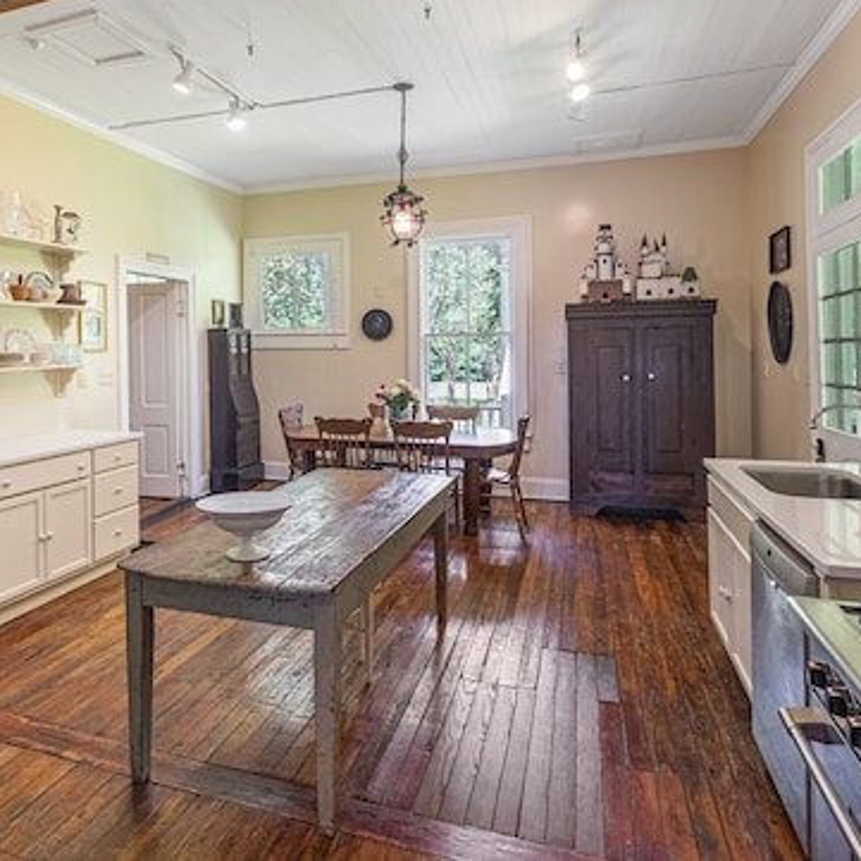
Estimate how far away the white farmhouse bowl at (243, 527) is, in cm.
208.6
